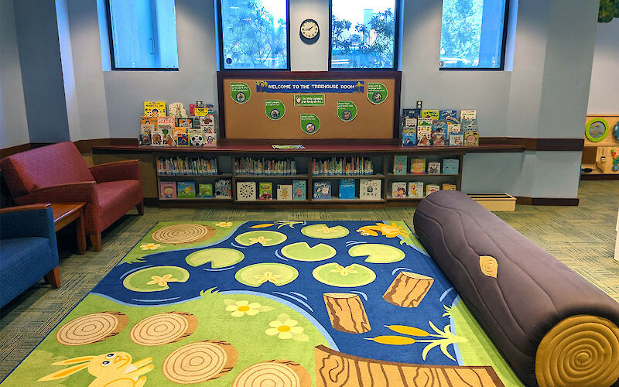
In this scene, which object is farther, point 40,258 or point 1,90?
point 1,90

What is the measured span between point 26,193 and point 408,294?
3559mm

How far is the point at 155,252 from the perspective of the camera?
14.4 ft

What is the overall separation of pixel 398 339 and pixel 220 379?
1.14m

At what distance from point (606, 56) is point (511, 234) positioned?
583 cm

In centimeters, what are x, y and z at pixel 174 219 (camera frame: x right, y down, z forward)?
(-164, 32, 548)

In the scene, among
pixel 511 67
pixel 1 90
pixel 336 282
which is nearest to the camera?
pixel 336 282

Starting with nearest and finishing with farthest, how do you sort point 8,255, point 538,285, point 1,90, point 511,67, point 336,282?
1. point 538,285
2. point 8,255
3. point 336,282
4. point 1,90
5. point 511,67

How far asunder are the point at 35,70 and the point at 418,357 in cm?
517

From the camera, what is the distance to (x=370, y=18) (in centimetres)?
588

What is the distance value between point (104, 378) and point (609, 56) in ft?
27.3

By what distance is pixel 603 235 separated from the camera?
4836 millimetres

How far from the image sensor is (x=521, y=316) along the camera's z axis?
8.15ft

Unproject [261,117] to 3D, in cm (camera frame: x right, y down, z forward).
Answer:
(-63, -101, 598)

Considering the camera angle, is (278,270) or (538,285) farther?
(278,270)

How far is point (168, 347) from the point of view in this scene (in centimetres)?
283

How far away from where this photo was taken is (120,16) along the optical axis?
19.3 feet

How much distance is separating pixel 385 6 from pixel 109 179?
4.09 meters

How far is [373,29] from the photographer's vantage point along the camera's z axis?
5.91 meters

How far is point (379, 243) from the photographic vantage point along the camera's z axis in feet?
15.2

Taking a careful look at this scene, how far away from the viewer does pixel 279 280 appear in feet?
12.3

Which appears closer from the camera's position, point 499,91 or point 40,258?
point 40,258

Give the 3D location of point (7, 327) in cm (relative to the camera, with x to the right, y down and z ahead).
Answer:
(-205, 91, 306)
